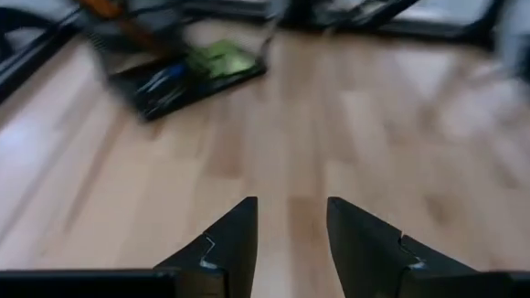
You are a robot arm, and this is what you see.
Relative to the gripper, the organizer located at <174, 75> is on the left.
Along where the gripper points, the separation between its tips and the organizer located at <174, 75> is 28.0cm.
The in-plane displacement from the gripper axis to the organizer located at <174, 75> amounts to 13.0cm to the left and 3.0cm up.
